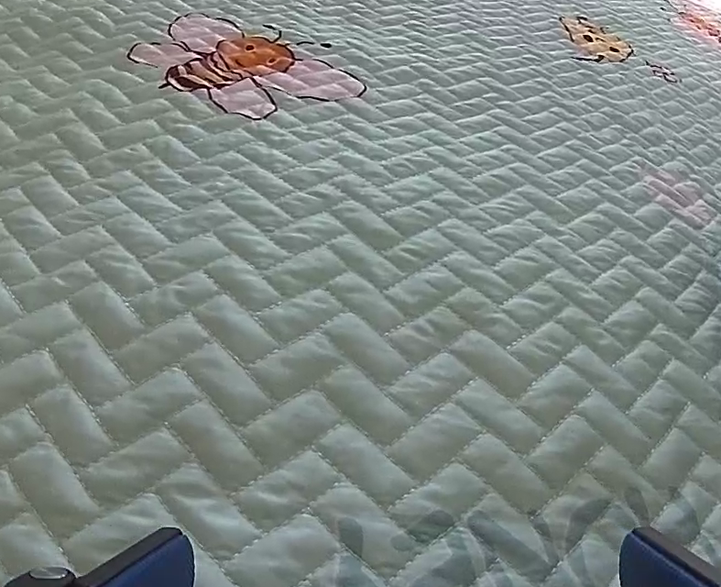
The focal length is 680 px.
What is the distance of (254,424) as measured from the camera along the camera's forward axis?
198mm

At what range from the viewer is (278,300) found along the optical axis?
0.772 ft

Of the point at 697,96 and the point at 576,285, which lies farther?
the point at 697,96

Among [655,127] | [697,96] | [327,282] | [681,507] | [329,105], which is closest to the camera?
[681,507]

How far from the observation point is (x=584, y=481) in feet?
0.67

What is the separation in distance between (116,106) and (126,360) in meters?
0.17

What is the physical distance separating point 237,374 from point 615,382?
0.14m

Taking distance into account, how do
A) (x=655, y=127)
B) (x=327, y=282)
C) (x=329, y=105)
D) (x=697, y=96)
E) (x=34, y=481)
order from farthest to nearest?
(x=697, y=96) → (x=655, y=127) → (x=329, y=105) → (x=327, y=282) → (x=34, y=481)

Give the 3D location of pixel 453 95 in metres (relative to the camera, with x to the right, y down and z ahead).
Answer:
(0.054, -0.119, 0.396)

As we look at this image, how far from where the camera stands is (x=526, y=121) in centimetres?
38.8

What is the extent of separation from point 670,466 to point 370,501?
10.7cm

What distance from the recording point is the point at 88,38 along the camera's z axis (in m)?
0.38

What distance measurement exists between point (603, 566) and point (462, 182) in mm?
191

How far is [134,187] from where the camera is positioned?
0.27 metres

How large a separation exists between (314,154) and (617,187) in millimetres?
163

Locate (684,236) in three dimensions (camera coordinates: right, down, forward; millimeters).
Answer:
(166, -33, 326)

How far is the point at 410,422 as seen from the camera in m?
0.21

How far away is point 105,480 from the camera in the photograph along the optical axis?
0.17 metres

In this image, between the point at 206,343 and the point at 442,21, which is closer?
the point at 206,343

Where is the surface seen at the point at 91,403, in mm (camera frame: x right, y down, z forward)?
(-80, 31, 191)

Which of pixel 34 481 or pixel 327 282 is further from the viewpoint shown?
pixel 327 282

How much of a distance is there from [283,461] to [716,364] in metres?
0.18

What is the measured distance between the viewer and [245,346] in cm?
21.9
